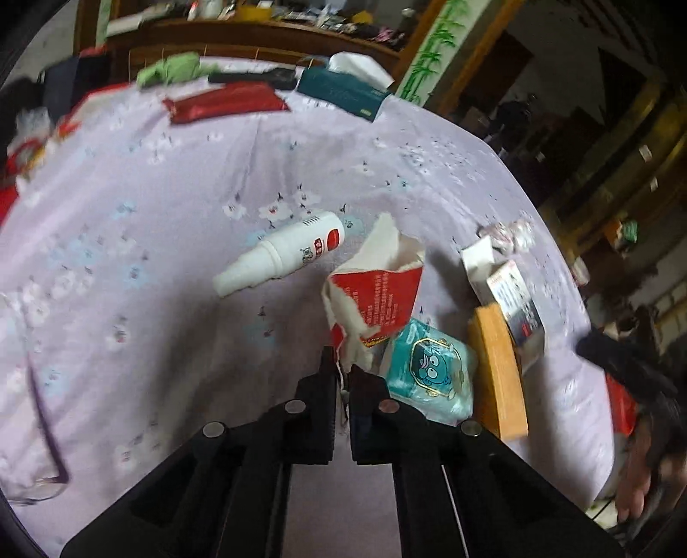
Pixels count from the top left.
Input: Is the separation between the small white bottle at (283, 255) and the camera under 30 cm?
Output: yes
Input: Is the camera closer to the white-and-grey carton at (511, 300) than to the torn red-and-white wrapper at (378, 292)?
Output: no
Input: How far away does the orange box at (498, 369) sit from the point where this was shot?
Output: 15.4 cm
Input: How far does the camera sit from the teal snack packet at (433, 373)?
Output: 15.8 cm
